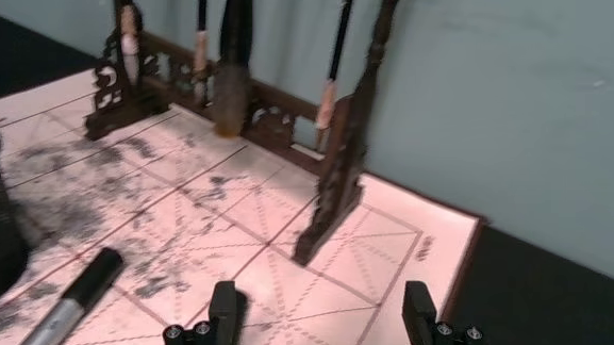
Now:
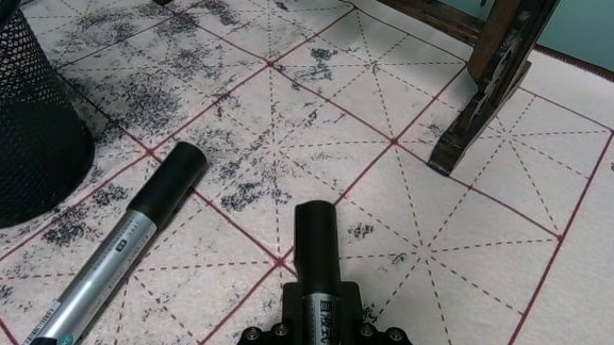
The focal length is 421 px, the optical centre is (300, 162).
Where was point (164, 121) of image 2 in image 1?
[91, 232]
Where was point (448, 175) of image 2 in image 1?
[305, 266]
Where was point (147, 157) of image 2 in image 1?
[75, 260]
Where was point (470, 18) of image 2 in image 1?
[313, 159]
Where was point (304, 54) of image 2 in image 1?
[205, 181]
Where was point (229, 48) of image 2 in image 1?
[146, 176]
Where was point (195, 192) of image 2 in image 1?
[113, 286]
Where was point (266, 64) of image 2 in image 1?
[175, 188]
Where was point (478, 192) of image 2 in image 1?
[324, 277]
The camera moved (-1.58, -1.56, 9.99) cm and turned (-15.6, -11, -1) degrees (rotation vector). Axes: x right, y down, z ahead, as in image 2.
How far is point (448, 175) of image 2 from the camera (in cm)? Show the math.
Same point in image 1: (305, 266)
Lens distortion: small
Corrected for the turn = (305, 266) rotated by (15.6, 11, 1) degrees = (385, 151)
Shift in x = 385 − 448 = -63 px
Pixels from centre = 385 − 300 = 85 px
Depth = (focal length × move right − pixels from centre × move ahead) / shift = (421 × (-1.58) − 85 × 9.99) / (-63) = (-665.18 − 849.15) / (-63) = -1514.33 / (-63) = 24.0 cm
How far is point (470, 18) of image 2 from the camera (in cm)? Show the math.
Same point in image 1: (313, 159)
Lens distortion: small
Corrected for the turn = (313, 159) rotated by (15.6, 11, 1) degrees = (399, 40)
Shift in x = 399 − 470 = -71 px
Pixels from centre = 399 − 300 = 99 px
Depth = (focal length × move right − pixels from centre × move ahead) / shift = (421 × (-1.58) − 99 × 9.99) / (-71) = (-665.18 − 989.01) / (-71) = -1654.19 / (-71) = 23.3 cm
